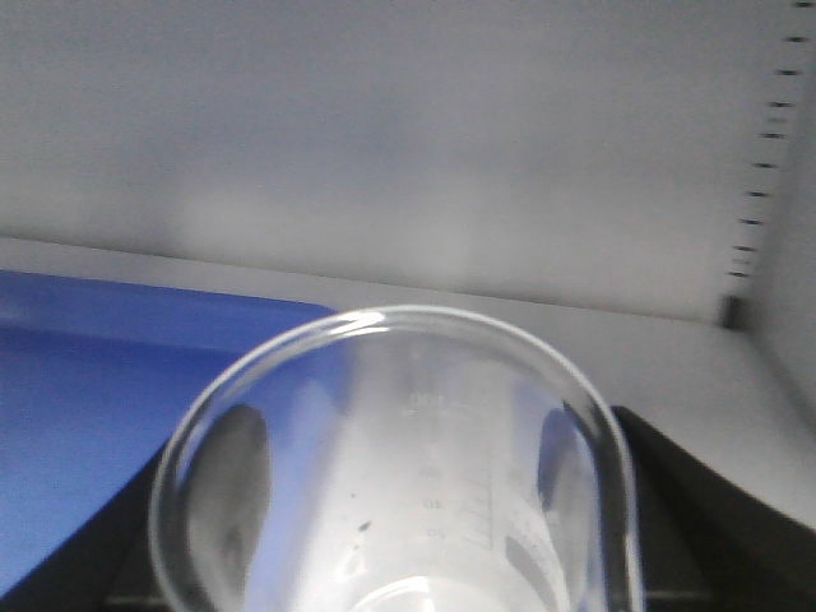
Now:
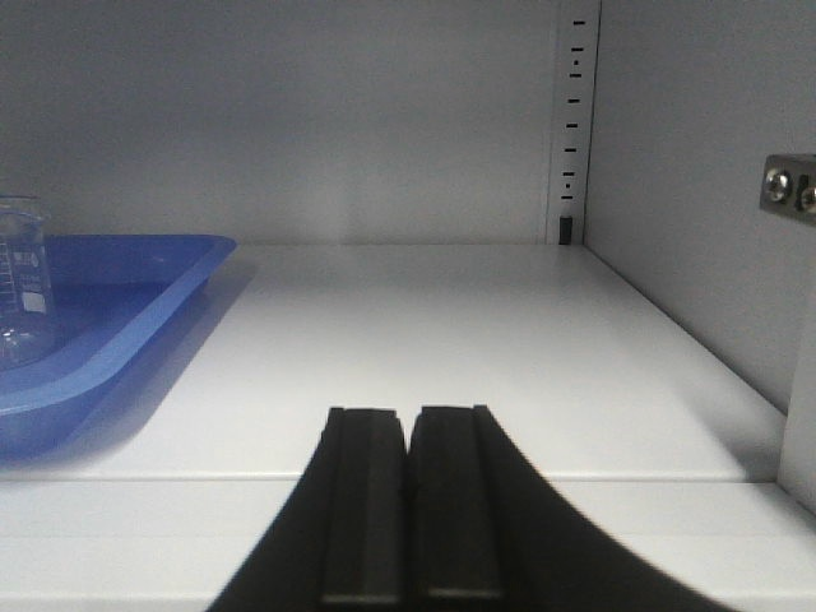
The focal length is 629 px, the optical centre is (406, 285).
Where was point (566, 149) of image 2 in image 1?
[745, 221]
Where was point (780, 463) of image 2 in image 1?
out of view
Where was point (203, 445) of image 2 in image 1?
out of view
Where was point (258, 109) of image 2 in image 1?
[387, 138]
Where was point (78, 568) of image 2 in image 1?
out of view
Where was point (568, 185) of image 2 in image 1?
[741, 261]
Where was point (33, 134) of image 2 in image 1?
[150, 141]
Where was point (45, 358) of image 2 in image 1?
hidden
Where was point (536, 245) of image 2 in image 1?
[685, 324]
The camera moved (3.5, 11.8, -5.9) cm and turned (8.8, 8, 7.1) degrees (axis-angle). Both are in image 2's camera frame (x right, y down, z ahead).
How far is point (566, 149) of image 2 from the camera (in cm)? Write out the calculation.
Match in image 1: (745, 221)
Lens distortion: small
Corrected for the turn = (745, 221) rotated by (-8.8, -8, -7.1) degrees = (633, 285)
Disparity in y = 285 - 149 = 136 px
Pixels from centre = 285 - 285 = 0 px
Depth = (focal length * move down - pixels from centre * move ahead) / disparity = (629 * 11.8 - 0 * (-5.9)) / 136 = (7422.2 - 0) / 136 = 7422.2 / 136 = 54.6 cm
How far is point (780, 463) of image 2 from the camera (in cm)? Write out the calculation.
Match in image 1: out of view, so can't triangulate
Depth by eye ≈ 22.7 cm
